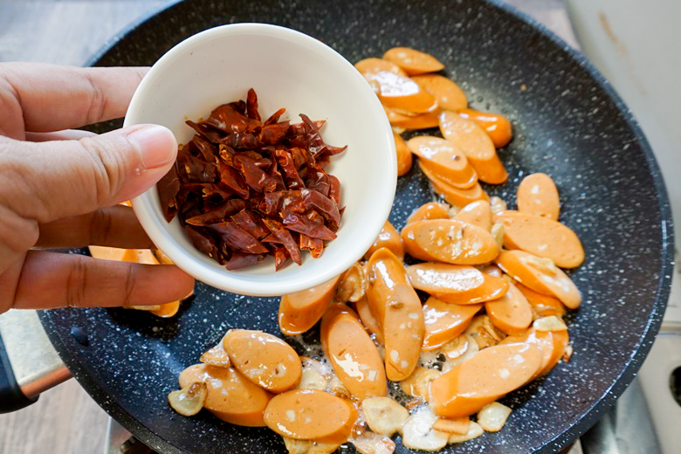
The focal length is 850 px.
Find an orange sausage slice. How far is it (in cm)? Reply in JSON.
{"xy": [396, 313], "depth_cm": 36.2}
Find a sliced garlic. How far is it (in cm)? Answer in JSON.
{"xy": [383, 415], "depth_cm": 35.1}
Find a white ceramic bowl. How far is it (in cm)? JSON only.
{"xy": [295, 92], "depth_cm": 35.0}
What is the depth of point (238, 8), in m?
0.431
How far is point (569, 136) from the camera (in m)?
0.430
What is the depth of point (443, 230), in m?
0.384
